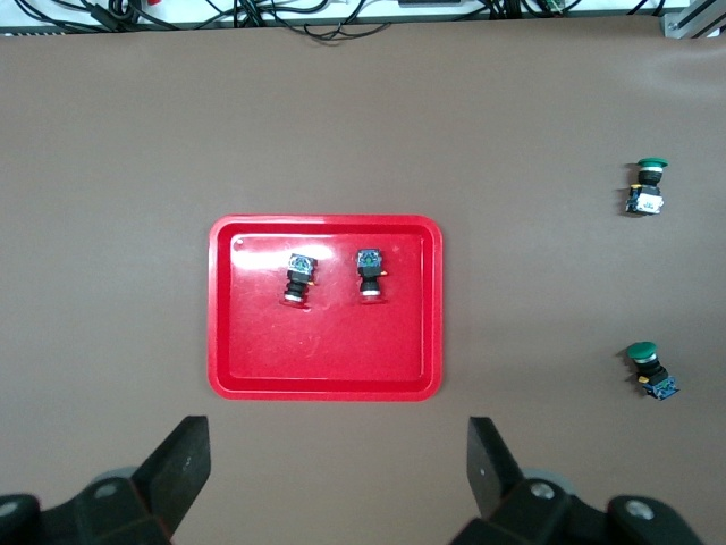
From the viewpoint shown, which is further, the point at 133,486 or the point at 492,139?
the point at 492,139

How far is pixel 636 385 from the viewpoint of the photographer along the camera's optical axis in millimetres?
657

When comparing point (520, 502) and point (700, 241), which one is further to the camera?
point (700, 241)

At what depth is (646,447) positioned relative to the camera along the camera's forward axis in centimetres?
65.6

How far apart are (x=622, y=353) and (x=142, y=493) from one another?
27.76 inches

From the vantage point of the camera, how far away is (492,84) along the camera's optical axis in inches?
26.03

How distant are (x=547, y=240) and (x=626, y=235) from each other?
0.122 metres

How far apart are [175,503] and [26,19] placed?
829 mm

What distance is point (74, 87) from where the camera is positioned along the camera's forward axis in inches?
25.94

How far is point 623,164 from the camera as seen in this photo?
0.660 m

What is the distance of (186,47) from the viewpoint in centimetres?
66.1

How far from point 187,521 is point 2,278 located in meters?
0.457

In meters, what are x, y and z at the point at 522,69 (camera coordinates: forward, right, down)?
(0.662, 0.236, -0.314)

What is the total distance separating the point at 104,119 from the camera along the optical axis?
0.658 m

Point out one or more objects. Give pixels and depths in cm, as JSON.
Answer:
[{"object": "red tray", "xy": [261, 352], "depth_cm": 65.4}]

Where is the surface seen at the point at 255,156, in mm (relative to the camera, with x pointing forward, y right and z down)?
(659, -166, -182)

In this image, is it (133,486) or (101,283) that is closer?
(133,486)

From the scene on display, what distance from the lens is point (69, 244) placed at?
0.655 meters
